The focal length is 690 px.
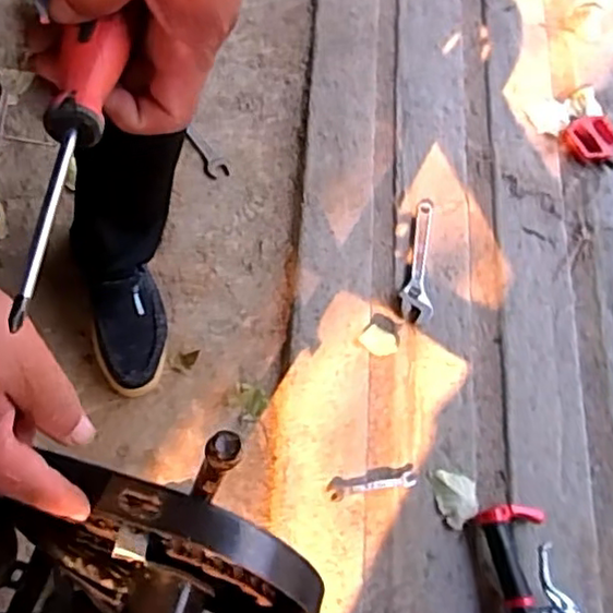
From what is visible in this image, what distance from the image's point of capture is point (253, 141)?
44.31 inches

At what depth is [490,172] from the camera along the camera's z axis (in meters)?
1.167

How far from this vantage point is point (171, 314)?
987 mm

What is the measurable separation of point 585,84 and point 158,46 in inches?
43.81

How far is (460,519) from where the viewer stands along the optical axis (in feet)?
3.081

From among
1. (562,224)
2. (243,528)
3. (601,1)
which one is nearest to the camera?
(243,528)

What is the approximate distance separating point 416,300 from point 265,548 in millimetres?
711

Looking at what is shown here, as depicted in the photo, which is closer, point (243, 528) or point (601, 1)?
point (243, 528)

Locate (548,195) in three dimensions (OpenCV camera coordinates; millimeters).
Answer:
(369, -178, 1170)

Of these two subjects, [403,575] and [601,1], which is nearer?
[403,575]

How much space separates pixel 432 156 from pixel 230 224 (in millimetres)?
344

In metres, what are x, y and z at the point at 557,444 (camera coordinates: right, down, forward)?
(0.326, 0.181, 1.013)

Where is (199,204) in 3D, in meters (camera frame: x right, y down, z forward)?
(-0.170, -0.160, 1.062)

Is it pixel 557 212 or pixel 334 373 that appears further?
pixel 557 212

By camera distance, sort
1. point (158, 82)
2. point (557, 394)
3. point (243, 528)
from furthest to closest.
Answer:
point (557, 394), point (243, 528), point (158, 82)

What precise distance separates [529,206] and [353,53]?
0.379m

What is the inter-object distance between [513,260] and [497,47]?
0.406m

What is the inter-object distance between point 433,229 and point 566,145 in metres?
0.284

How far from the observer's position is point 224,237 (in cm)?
104.6

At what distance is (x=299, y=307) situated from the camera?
39.53 inches

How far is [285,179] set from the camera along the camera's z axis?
109.9cm

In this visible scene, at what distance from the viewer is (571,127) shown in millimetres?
1213

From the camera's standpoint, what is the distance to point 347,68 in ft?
3.855
